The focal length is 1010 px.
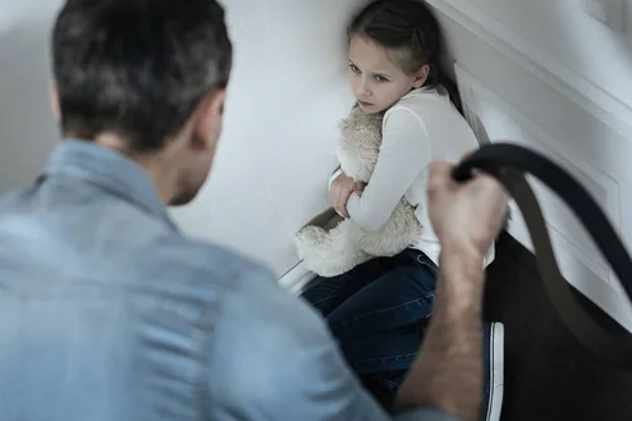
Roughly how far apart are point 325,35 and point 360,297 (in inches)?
16.3

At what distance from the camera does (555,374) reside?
60.3 inches

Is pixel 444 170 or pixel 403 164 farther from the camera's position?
pixel 403 164

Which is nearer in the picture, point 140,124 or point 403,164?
point 140,124

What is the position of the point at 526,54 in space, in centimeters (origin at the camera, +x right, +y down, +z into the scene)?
(27, -20, 128)

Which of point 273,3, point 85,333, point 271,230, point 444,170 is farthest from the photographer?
point 271,230

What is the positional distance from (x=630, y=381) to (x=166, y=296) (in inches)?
38.3

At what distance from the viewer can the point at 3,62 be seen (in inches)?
45.0

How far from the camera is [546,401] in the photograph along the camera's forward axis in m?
1.51

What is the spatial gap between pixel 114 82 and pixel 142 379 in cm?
25

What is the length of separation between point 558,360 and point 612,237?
66 cm

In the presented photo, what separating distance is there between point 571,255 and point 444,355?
0.63m

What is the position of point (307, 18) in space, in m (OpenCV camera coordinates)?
(-0.01, -0.26, 1.40)

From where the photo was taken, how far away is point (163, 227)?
31.8 inches

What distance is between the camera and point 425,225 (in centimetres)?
156

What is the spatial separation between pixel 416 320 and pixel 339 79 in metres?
0.39

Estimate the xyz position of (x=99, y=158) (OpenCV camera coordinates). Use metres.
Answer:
(-0.18, -0.04, 0.84)

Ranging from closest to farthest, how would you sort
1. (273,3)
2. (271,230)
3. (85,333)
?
(85,333)
(273,3)
(271,230)

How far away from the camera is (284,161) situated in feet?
5.09

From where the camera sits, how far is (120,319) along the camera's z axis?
29.0 inches

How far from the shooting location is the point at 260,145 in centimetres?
149

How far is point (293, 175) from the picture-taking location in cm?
159

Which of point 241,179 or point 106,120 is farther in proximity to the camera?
point 241,179
